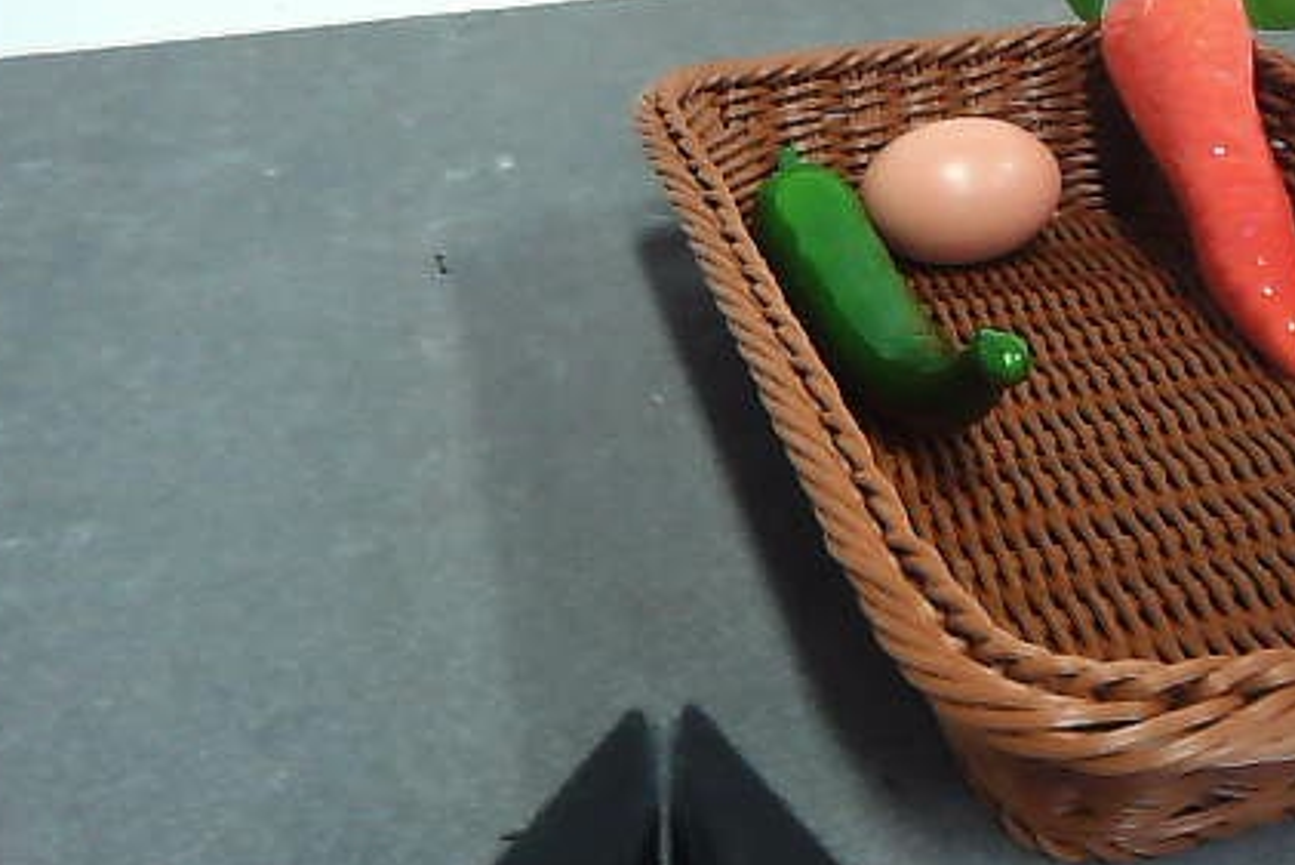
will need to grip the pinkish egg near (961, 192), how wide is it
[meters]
0.060 m
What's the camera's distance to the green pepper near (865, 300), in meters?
0.360 m
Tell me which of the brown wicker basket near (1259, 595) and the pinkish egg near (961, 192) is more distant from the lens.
The pinkish egg
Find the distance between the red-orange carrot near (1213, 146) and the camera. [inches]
15.3 in
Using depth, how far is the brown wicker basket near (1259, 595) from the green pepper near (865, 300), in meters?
0.118 m
